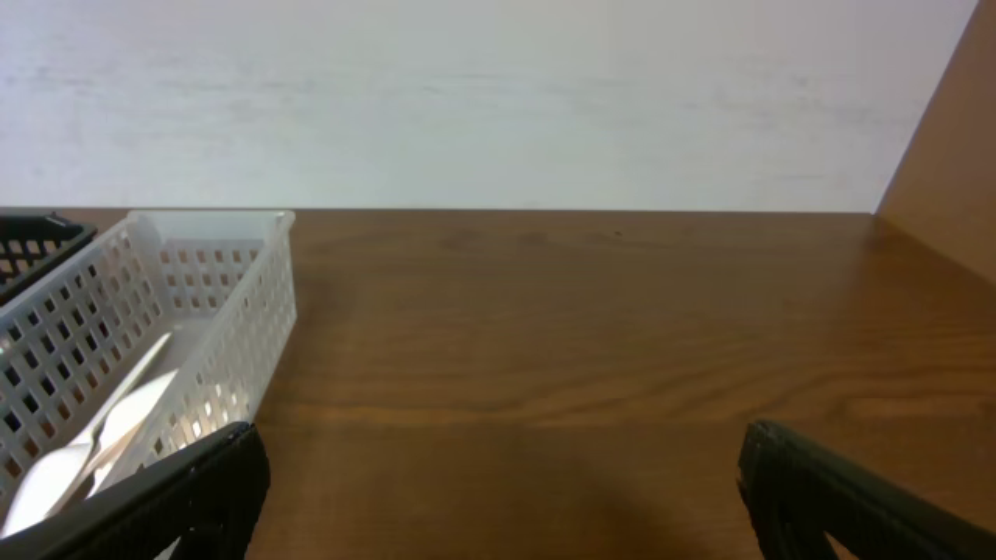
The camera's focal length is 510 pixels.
In the wrist view, how should the gripper be shifted to sit in line with the white spoon at (x=50, y=476)? Translate 0.235 m to the left and 0.135 m down.
Would moving the gripper 0.09 m in its pointing direction leave it still before the white spoon at (x=50, y=476)? Reply YES or NO. YES
